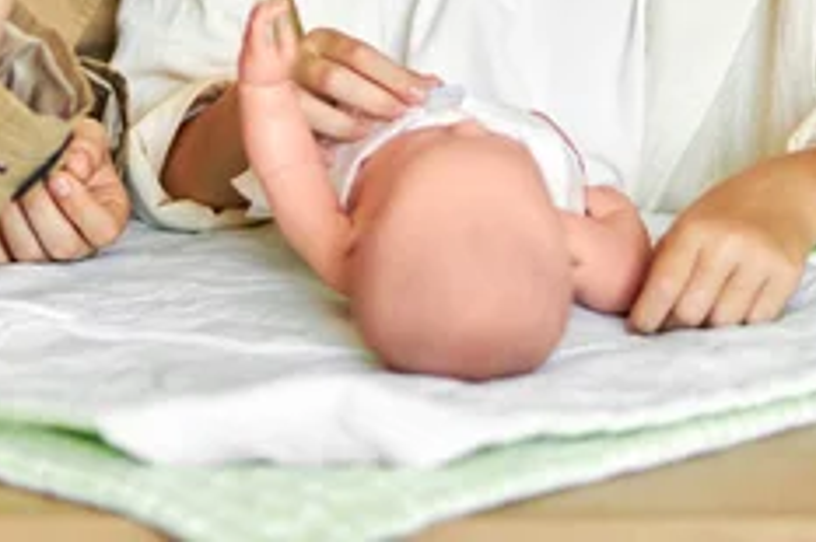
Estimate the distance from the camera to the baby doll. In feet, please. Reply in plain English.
It's about 6.3 feet away.
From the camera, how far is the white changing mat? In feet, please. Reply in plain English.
Close to 6.4 feet.
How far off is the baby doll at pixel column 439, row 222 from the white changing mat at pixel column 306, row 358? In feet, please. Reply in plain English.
roughly 0.3 feet
